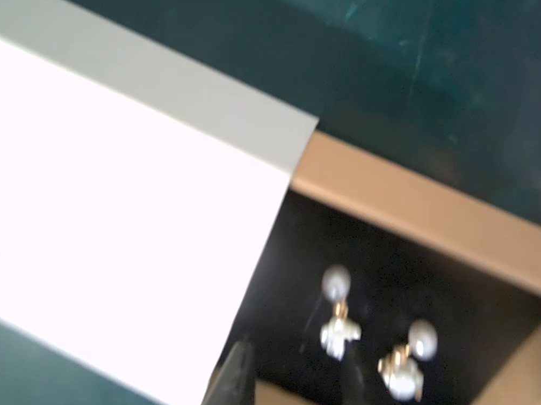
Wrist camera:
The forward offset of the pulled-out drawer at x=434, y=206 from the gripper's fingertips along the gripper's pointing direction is 0.02 meters.
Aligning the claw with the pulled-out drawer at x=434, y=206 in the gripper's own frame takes 0.04 meters right and 0.04 meters up.
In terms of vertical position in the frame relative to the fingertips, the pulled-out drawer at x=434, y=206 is further up.
